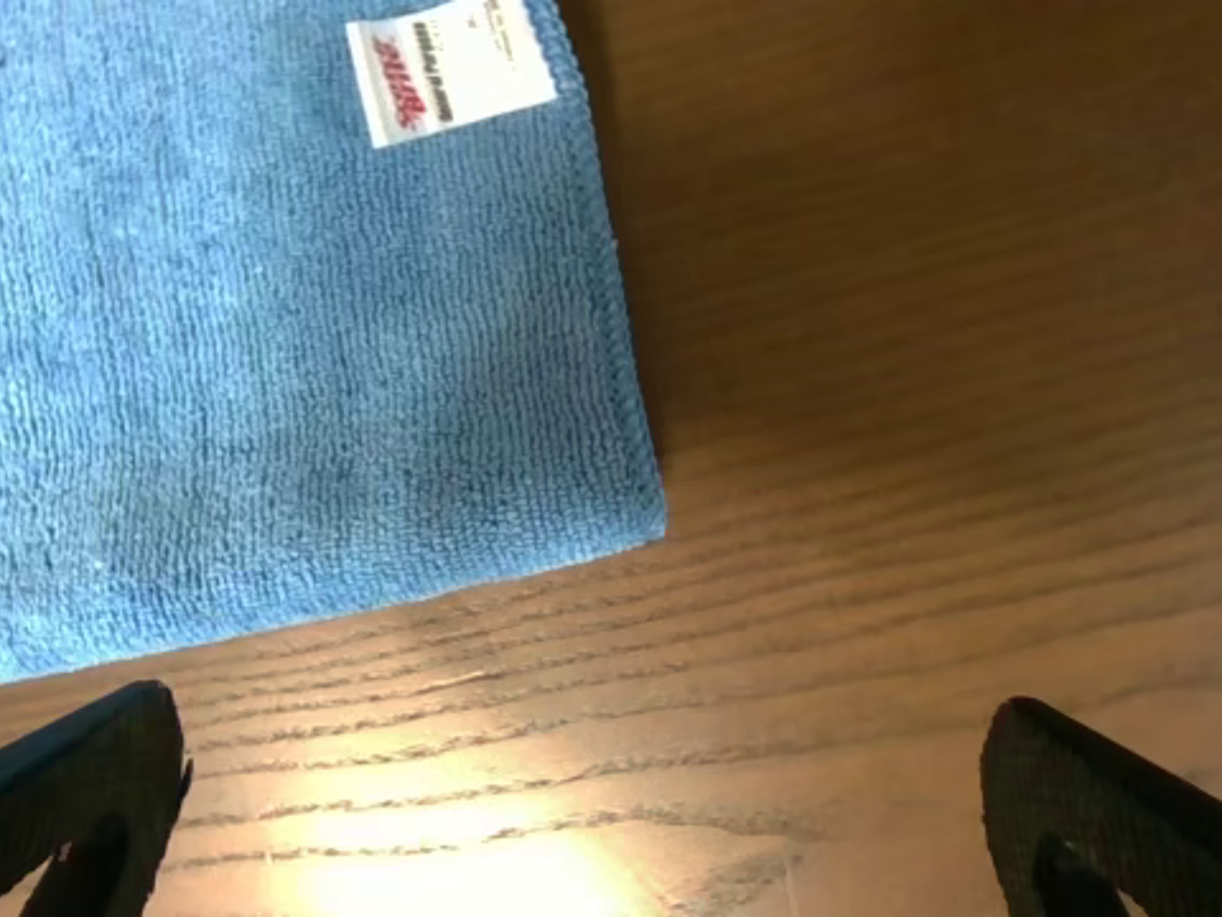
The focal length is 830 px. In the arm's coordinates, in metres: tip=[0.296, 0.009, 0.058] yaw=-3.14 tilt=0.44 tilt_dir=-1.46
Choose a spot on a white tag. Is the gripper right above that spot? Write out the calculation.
White tag: pixel (449, 62)
Where the gripper would land: (594, 634)
Gap right in the image: about -0.026 m
Gap up in the image: about 0.105 m
Image right, in the arm's axes = (cos(yaw), sin(yaw)) = (cos(-3.14), sin(-3.14)) = (-1.000, -0.002)
Image up, in the arm's axes = (-sin(yaw), cos(yaw)) = (0.002, -1.000)
Move = gap right * image right + gap up * image up = -0.026 * (-1.000, -0.002) + 0.105 * (0.002, -1.000) = (0.026, -0.105) m
Target = tip + move = (0.296, 0.009) + (0.026, -0.105) = (0.322, -0.096) m
Length of the move = sqrt(0.026^2 + (-0.105)^2) = 0.108 m
Lined up (within 0.02 m)? 0.108 >= 0.02, so no
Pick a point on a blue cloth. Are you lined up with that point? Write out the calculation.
Blue cloth: pixel (207, 393)
Where the gripper would land: (594, 634)
Gap right in the image: about -0.073 m
Gap up in the image: about 0.046 m
Image right, in the arm's axes = (cos(yaw), sin(yaw)) = (cos(-3.14), sin(-3.14)) = (-1.000, -0.002)
Image up, in the arm's axes = (-sin(yaw), cos(yaw)) = (0.002, -1.000)
Move = gap right * image right + gap up * image up = -0.073 * (-1.000, -0.002) + 0.046 * (0.002, -1.000) = (0.073, -0.046) m
Target = tip + move = (0.296, 0.009) + (0.073, -0.046) = (0.369, -0.037) m
Length of the move = sqrt(0.073^2 + (-0.046)^2) = 0.086 m
Lined up (within 0.02 m)? 0.086 >= 0.02, so no
